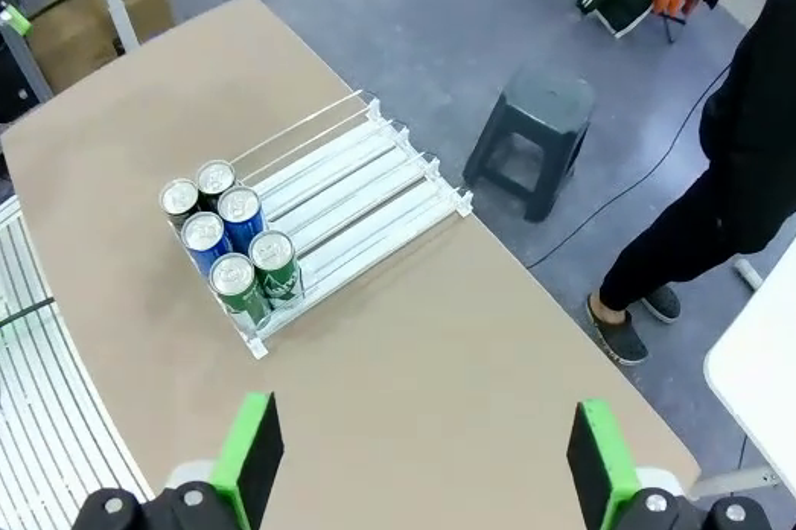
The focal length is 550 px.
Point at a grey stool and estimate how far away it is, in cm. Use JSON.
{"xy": [539, 128], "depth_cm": 154.2}
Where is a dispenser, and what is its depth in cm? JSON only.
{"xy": [356, 183], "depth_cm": 81.5}
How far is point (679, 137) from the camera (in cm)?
211.4
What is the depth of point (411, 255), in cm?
77.5
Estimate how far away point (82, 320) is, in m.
0.690
